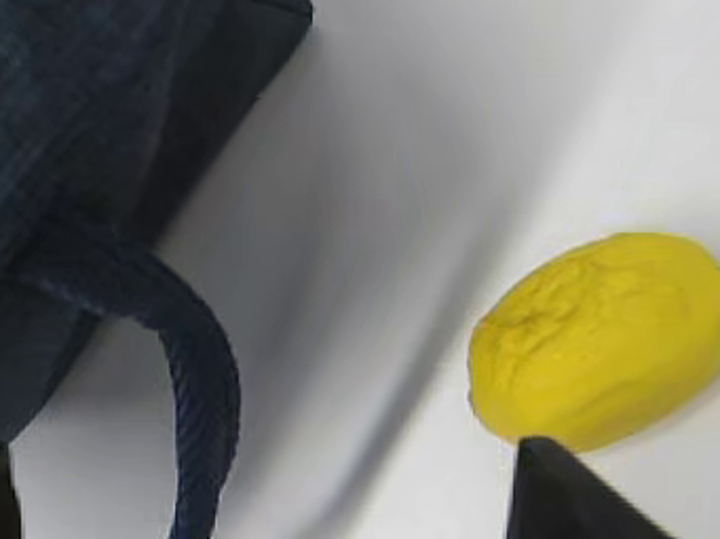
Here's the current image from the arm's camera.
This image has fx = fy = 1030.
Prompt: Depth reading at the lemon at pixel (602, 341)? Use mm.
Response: 250

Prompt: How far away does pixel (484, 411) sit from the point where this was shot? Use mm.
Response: 270

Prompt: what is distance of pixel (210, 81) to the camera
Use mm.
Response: 303

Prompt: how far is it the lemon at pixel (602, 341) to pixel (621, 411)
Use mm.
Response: 19

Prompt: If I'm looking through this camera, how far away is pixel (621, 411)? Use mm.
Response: 256

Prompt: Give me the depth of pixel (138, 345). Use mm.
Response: 331

